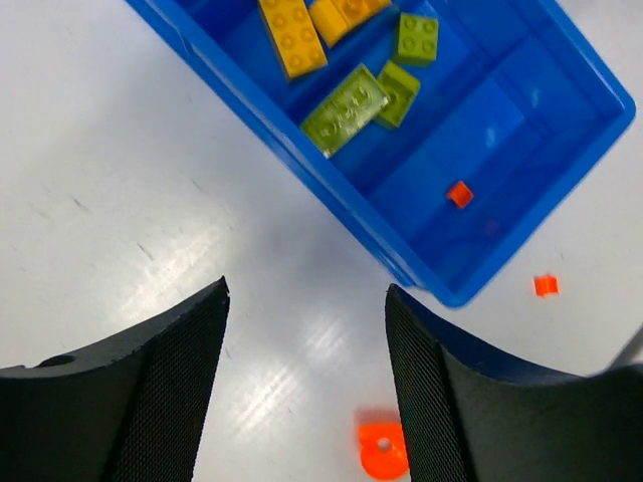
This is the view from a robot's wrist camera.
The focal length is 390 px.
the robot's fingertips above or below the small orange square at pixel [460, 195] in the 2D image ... Below
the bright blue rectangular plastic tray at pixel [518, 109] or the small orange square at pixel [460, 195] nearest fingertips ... The small orange square
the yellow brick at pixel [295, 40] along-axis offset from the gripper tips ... 0.222 metres
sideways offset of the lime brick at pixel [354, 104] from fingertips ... Right: 0.028 metres
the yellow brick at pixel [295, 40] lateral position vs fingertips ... Left: 0.015 metres
